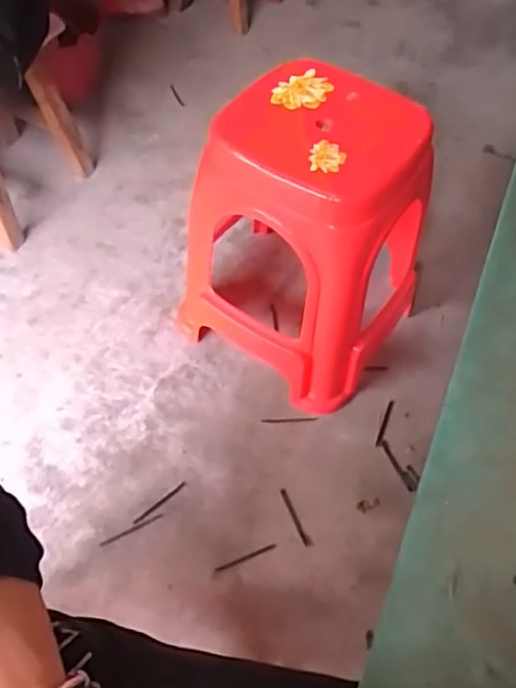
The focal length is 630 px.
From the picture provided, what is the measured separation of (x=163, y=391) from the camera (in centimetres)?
121.4

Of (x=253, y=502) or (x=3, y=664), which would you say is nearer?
(x=3, y=664)

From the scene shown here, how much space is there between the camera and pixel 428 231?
4.687ft

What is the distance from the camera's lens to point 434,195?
1.492 m

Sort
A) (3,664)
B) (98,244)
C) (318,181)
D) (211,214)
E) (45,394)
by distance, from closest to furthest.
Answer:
(3,664)
(318,181)
(211,214)
(45,394)
(98,244)

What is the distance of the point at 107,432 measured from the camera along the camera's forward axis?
1157 millimetres

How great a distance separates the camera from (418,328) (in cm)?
127.3

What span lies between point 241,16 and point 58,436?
1.482 meters

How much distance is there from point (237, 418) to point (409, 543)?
0.742 meters

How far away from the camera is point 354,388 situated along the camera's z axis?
46.49 inches

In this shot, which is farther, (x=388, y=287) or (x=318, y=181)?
(x=388, y=287)

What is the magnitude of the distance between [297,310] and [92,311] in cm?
42.5

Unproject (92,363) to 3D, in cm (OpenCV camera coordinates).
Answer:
(-32.0, 3.6, 124.4)

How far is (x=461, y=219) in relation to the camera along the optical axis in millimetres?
1440

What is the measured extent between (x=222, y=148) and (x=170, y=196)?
1.976ft

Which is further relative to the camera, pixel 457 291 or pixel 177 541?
pixel 457 291

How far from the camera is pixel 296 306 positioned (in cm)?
128.4

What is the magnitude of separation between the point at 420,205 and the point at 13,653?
938 millimetres

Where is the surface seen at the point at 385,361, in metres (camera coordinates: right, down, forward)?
(0.254, 0.034, 1.254)

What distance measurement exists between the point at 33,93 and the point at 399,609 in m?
1.372

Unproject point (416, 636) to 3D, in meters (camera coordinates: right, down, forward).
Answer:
(0.105, 0.193, 0.425)

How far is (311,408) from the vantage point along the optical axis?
1.181 meters

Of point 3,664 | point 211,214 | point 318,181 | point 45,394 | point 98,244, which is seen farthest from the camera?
point 98,244
